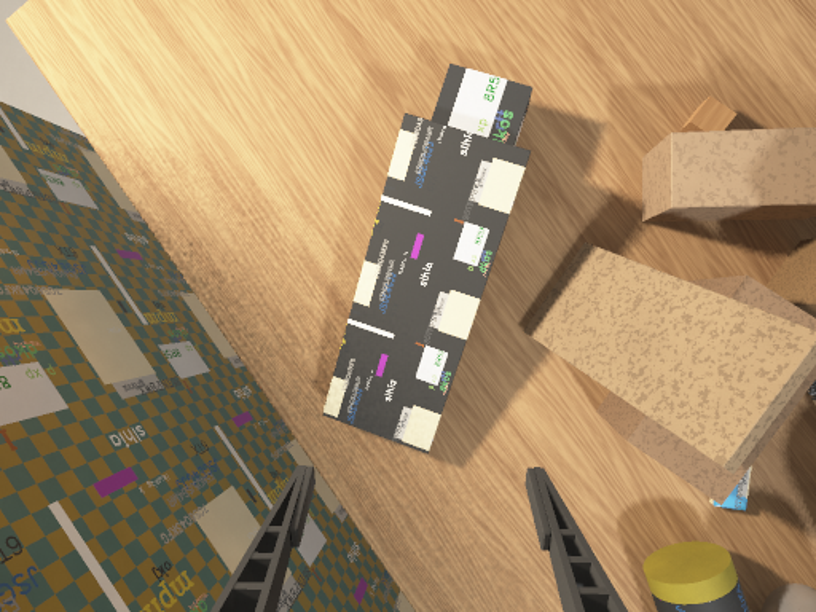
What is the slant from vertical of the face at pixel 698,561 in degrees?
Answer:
0 degrees
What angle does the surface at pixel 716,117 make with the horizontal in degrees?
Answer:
0 degrees
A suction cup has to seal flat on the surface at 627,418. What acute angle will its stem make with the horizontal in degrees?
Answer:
0 degrees
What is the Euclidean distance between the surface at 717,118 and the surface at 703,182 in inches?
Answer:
3.2 inches
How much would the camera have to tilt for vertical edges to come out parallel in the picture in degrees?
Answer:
83 degrees
